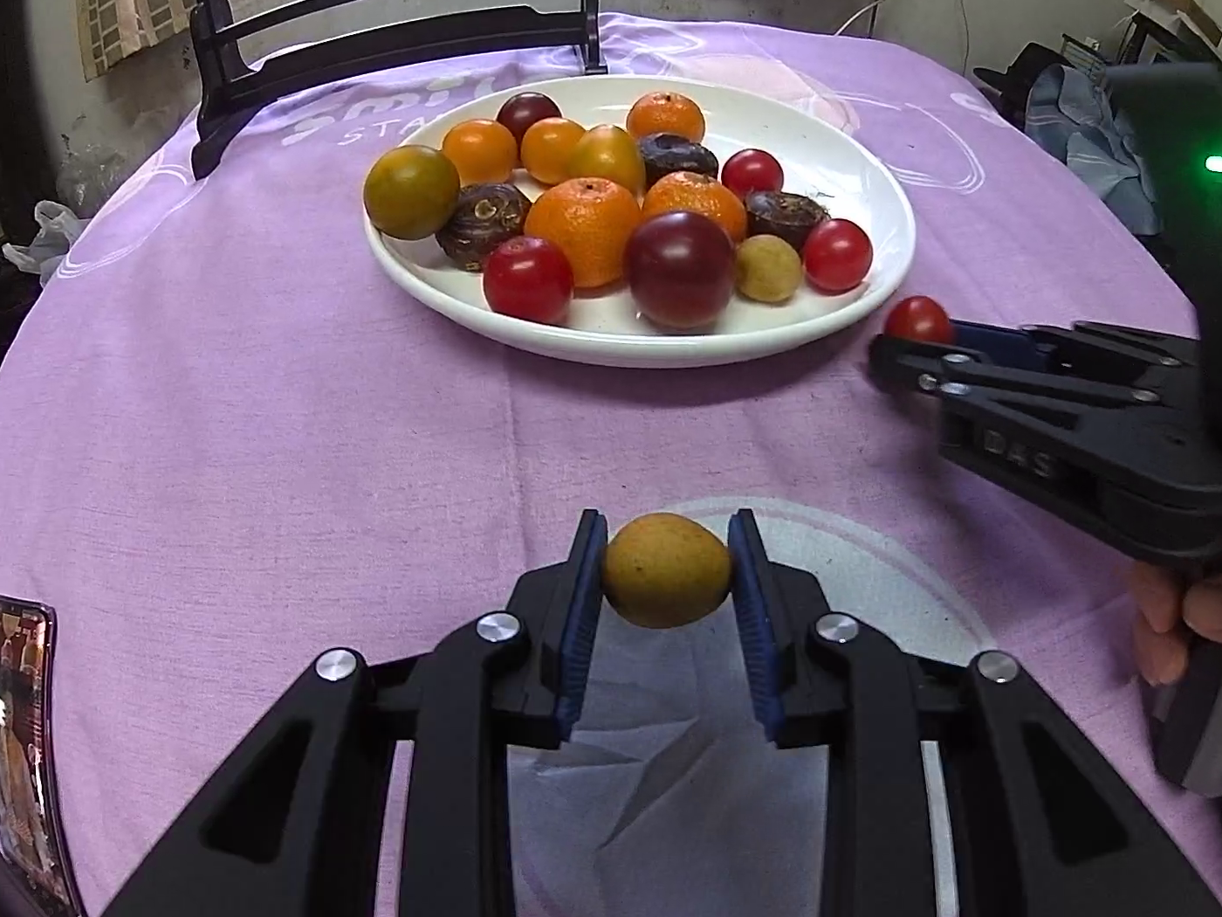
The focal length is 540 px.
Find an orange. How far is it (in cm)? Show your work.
Pixel: (695, 192)
Edge pixels: (648, 190), (747, 215)
Apparent span = √((747 - 648)² + (215 - 190)²) = 102 px
Real span ≈ 4.2 cm
Distance = focal length × real span / apparent span = 540 × 4.2 / 102 = 22.2 cm
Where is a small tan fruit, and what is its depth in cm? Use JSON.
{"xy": [665, 567], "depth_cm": 10.3}
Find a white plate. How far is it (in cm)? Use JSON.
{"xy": [826, 164], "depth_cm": 28.0}
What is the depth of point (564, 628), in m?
0.08
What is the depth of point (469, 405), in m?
0.18
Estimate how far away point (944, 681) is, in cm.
7.0
